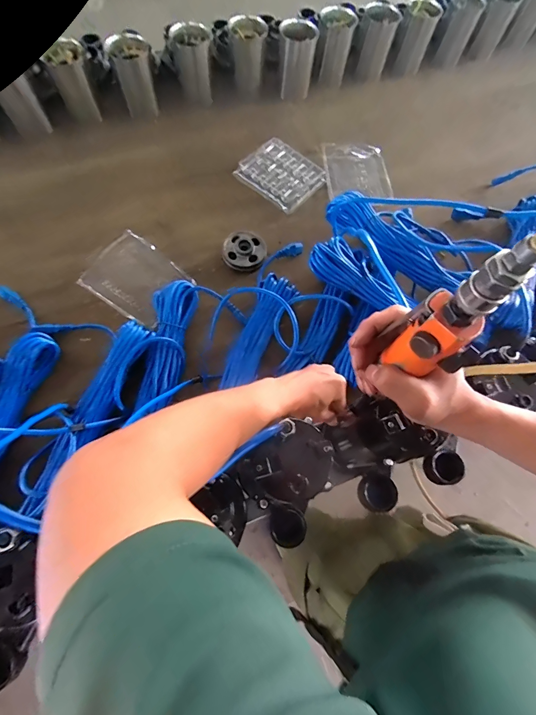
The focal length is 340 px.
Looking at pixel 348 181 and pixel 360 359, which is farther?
pixel 348 181

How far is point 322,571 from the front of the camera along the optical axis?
525mm

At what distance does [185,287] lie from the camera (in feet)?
2.109

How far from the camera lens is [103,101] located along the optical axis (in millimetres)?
857

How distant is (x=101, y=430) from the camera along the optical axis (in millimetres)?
531

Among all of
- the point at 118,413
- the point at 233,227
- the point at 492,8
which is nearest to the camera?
the point at 118,413

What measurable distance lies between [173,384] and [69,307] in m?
0.274

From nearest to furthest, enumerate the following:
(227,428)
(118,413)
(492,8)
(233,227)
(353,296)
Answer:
(227,428) → (118,413) → (353,296) → (233,227) → (492,8)

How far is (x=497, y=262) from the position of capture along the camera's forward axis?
177mm

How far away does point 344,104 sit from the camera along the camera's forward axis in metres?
0.950

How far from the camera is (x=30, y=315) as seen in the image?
2.104 feet

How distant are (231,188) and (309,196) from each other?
0.182 meters

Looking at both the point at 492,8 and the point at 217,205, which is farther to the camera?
the point at 492,8

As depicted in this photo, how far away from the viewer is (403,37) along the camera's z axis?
970mm

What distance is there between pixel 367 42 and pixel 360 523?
1.197 meters

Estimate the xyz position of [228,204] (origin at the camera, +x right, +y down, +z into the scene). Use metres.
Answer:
(-0.088, -0.338, 0.760)

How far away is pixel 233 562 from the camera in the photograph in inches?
6.12

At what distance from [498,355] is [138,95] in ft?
3.142

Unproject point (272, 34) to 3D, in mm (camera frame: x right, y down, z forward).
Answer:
(11, -836, 893)

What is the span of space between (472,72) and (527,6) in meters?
0.199

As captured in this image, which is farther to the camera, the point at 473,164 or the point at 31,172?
the point at 473,164

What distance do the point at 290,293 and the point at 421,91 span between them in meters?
0.784

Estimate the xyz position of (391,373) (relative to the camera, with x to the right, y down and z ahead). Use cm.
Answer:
(9.8, 1.3, 27.2)
